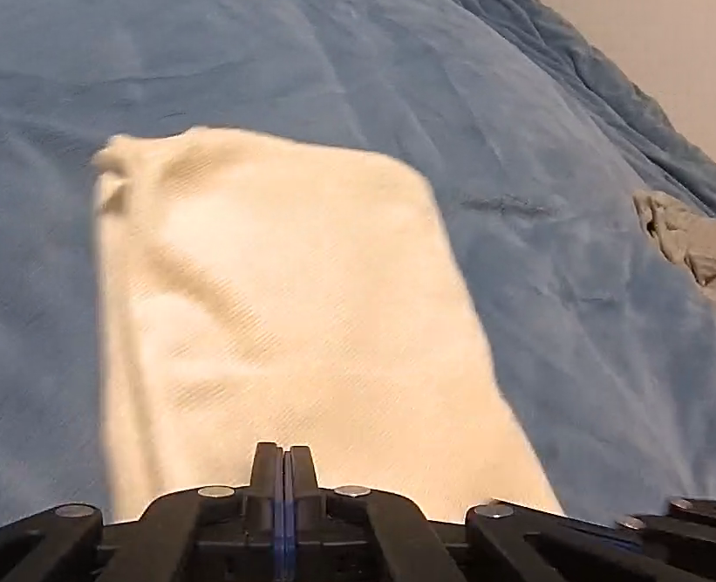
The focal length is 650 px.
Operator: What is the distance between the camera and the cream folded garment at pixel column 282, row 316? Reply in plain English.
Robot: 7.1in from the camera.
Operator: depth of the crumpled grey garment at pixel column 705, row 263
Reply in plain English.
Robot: Estimated at 23.6in.
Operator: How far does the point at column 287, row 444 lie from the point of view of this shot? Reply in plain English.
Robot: About 6.3in.
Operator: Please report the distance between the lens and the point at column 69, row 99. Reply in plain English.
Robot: Estimated at 10.3in.
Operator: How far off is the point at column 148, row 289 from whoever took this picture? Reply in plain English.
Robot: It's roughly 6.6in from the lens.
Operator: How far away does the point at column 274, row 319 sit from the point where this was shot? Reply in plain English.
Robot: The point at column 274, row 319 sits about 7.0in away.
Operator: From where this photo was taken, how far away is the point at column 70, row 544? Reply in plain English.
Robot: Looks like 3.0in.
